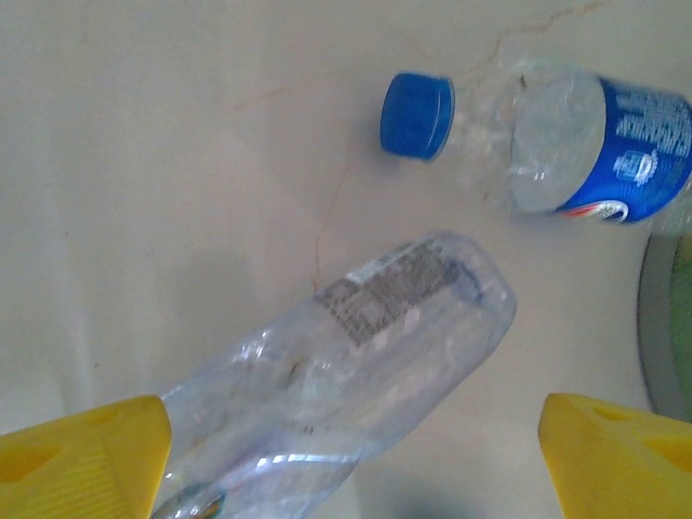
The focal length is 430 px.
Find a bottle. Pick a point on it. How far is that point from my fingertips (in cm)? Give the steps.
Where the fingertips would meet: at (353, 417), depth ≈ 9.4 cm
Bottle: at (320, 389), depth ≈ 12.1 cm
Ahead = object depth − fingertip depth = 12.1 − 9.4 = 2.7 cm
Right of the fingertips ≈ -0.9 cm
Down from the fingertips ≈ 0.2 cm
Straight-line distance = √(ahead² + right² + down²) = √(2.7² + (-0.9)² + 0.2²) = 2.9 cm
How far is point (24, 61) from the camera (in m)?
0.146
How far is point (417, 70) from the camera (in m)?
0.191
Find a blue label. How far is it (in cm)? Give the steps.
Location: (642, 168)
Opposite edges: (614, 220), (656, 91)
Span in pixels = √((656 − 614)² + (220 − 91)²) = 136 px
Physical span ≈ 5.0 cm
Depth = focal length × physical span ÷ span in pixels = 430 × 5.0 ÷ 136 = 15.8 cm
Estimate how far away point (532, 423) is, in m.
0.197
